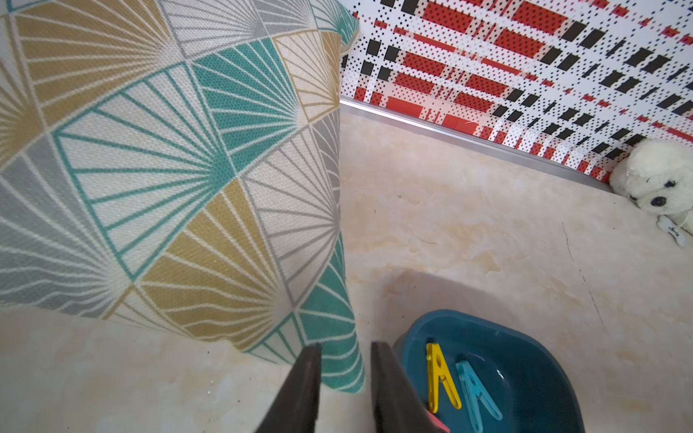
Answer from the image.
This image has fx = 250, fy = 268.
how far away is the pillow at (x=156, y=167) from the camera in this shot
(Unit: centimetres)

about 12.7 centimeters

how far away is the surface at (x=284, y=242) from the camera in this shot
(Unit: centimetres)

about 14.6 centimeters

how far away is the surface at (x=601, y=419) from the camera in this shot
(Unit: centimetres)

about 29.2 centimeters

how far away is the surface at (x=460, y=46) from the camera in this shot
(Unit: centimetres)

about 38.6 centimeters

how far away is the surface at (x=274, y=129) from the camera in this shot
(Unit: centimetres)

about 16.6 centimeters

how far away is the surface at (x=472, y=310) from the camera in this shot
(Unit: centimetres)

about 31.6 centimeters

